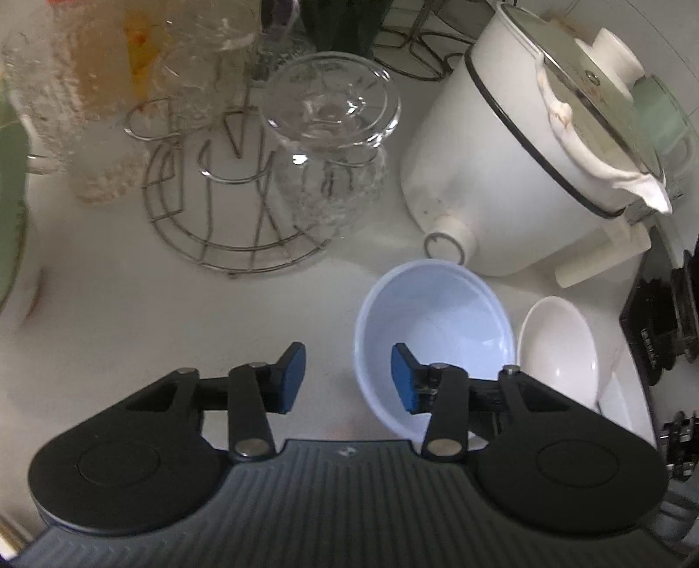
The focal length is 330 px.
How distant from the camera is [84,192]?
0.617ft

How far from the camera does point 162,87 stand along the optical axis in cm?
16.0

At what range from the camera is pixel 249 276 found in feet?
0.732

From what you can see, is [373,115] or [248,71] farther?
[248,71]

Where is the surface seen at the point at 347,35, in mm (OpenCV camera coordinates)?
(-2, -260, 286)

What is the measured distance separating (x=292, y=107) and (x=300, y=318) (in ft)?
0.459

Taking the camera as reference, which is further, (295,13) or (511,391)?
(295,13)

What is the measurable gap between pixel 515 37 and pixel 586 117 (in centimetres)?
6.0

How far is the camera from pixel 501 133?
166 mm

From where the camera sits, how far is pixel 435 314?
0.245 m

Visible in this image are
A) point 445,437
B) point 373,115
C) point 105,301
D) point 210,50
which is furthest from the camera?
point 105,301

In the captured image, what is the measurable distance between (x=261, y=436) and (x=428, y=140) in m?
0.235

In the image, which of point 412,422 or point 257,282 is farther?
point 257,282

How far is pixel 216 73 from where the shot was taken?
0.562ft

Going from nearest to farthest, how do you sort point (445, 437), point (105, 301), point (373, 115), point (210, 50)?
point (445, 437) < point (373, 115) < point (210, 50) < point (105, 301)

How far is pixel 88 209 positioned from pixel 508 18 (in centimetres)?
32.7

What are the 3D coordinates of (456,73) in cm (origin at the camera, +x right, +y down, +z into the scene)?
(7.6, -14.4, 19.3)

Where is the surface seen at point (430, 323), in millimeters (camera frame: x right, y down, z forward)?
(63, 37, 249)

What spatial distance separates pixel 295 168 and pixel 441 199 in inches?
4.63

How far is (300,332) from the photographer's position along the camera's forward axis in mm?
220

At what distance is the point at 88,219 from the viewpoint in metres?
0.197

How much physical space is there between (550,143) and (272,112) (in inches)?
5.70

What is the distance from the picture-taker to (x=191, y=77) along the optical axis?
164 mm
